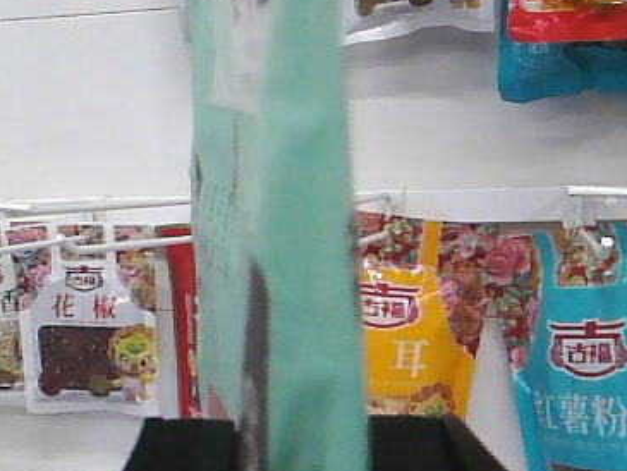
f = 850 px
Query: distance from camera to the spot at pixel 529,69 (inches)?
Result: roughly 27in
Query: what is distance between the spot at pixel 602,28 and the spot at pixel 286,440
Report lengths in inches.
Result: roughly 20in
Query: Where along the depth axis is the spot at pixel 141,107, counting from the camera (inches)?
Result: roughly 32in
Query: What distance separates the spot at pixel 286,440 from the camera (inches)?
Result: roughly 4in
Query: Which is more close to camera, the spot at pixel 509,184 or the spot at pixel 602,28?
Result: the spot at pixel 602,28
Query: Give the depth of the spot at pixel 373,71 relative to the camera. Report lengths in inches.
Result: roughly 30in
